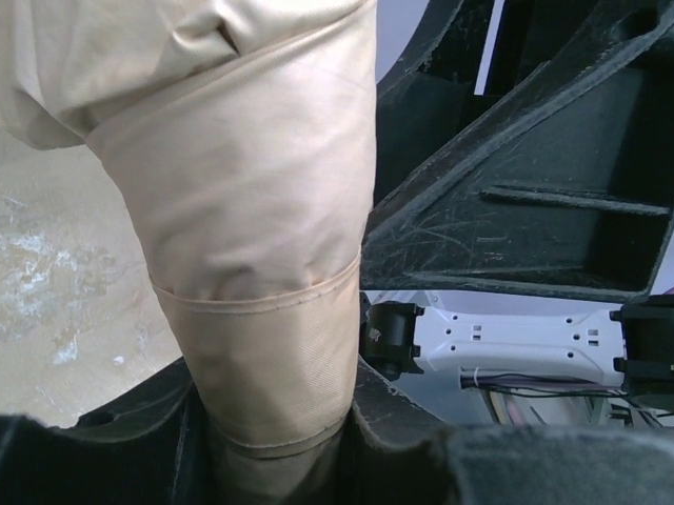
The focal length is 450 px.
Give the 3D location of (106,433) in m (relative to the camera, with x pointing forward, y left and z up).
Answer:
(0.058, 0.031, -0.024)

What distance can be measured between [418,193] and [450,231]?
0.013m

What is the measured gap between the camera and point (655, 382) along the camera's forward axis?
404 millimetres

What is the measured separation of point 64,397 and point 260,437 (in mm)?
385

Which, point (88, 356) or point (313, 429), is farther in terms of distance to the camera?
point (88, 356)

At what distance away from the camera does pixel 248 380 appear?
0.240 feet

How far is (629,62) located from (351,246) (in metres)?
0.086

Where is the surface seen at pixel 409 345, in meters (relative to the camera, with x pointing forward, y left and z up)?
(0.510, -0.079, -0.104)

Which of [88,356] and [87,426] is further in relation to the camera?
[88,356]

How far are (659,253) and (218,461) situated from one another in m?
0.113

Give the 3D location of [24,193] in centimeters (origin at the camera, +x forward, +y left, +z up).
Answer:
(38.1, 27.7, 5.3)

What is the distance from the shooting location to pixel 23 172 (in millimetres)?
383

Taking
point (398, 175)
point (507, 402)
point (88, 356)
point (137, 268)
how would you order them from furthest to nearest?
point (507, 402) > point (137, 268) > point (88, 356) > point (398, 175)

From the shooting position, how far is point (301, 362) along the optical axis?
73 mm

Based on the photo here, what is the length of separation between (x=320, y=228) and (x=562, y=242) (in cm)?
7.8

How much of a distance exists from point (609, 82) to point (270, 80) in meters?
0.089

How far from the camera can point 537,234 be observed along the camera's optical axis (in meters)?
0.115

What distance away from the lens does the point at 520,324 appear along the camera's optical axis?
0.474 m

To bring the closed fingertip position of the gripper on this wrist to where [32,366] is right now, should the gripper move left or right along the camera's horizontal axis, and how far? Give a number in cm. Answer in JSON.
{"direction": "left", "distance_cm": 23.9}

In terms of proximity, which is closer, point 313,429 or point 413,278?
point 313,429

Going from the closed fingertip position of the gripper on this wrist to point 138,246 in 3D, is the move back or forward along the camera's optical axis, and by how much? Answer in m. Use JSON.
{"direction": "forward", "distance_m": 0.304}

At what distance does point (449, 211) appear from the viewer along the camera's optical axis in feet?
0.340

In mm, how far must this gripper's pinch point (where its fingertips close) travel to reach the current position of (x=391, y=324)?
391

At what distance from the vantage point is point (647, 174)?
0.116 m

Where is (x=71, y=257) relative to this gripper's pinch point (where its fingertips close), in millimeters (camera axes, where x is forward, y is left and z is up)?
(253, 228, 21)

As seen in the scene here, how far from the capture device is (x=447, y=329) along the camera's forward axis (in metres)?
0.502

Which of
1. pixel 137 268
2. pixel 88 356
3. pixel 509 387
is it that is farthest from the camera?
pixel 509 387
